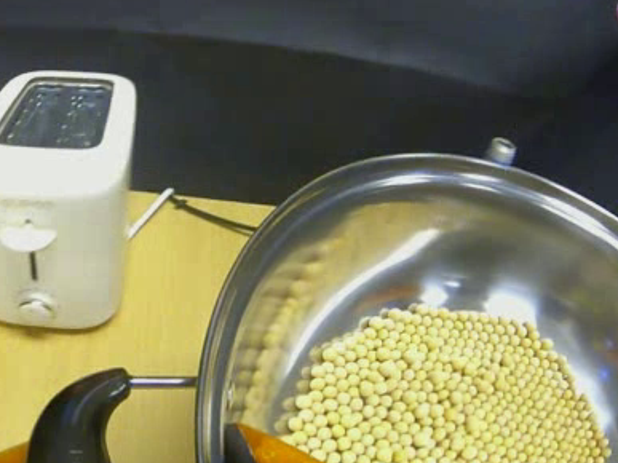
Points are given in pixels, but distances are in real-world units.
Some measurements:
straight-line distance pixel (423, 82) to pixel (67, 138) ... 490 mm
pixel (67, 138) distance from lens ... 317 mm
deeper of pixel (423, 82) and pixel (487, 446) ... pixel (423, 82)
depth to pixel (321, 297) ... 210 mm
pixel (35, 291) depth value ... 316 mm
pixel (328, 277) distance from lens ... 209 mm
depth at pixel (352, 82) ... 625 mm
